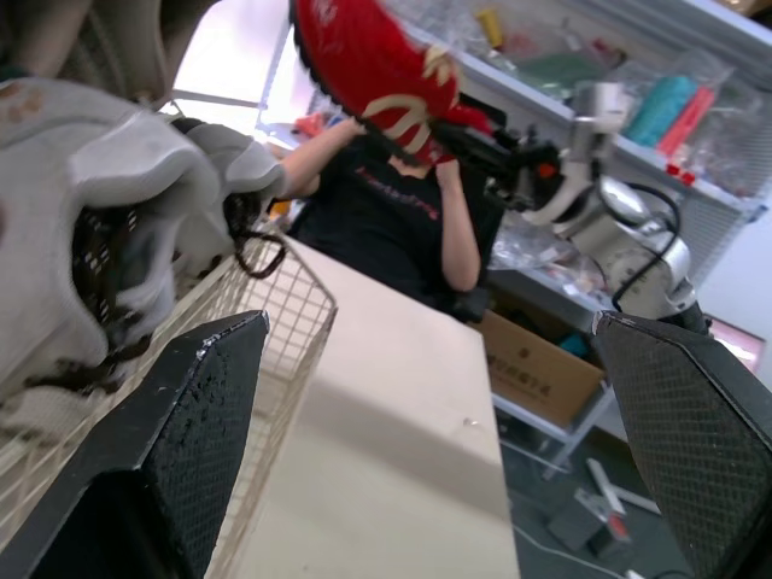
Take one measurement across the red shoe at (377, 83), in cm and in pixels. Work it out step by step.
Actual size: about 5.8 cm
Endpoints: (353, 115), (410, 42)
Size in the image = sqrt((410 - 353)^2 + (115 - 42)^2) = 93 px
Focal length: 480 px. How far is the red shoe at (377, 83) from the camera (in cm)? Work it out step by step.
Distance = focal length * actual size / size in the image = 480 * 5.8 / 93 = 29.9 cm
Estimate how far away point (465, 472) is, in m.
0.421
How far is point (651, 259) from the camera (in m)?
0.386
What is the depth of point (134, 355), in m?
0.139
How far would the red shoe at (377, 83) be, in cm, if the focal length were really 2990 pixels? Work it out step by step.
Distance = focal length * actual size / size in the image = 2990 * 5.8 / 93 = 186.5 cm
